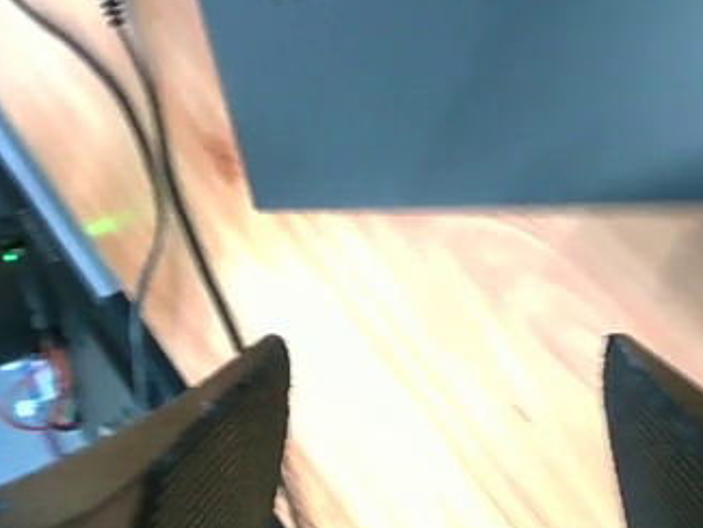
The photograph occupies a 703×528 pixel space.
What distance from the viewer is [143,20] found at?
10.72 inches

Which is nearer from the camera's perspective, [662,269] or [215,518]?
[215,518]

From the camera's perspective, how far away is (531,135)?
133 millimetres

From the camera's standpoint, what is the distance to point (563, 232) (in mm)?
168

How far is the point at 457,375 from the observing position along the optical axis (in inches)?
8.29

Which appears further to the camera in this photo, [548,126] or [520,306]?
[520,306]

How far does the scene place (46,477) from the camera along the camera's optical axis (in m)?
0.093

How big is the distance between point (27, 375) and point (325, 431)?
22.1 cm

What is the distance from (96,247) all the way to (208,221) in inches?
4.28

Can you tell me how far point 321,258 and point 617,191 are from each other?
12.6 centimetres

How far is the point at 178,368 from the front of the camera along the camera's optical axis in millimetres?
347

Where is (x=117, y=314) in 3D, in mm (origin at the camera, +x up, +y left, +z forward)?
(-22, 99, 373)

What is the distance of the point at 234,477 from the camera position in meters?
0.118

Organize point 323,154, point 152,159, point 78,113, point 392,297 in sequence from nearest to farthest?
point 323,154
point 392,297
point 152,159
point 78,113

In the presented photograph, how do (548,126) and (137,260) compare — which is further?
(137,260)

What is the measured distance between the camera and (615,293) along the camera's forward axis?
16.3 cm

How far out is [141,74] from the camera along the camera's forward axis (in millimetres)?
280

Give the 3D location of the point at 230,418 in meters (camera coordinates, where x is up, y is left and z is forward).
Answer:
(-0.021, 0.016, 0.117)

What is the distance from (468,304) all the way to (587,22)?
3.64 inches

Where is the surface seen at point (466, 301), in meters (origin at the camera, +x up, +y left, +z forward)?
(-0.009, -0.027, 0.198)

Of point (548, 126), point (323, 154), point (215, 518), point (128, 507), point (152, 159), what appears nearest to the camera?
point (128, 507)

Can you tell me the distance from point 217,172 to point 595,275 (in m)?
0.141

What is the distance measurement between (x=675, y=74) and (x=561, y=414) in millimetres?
97
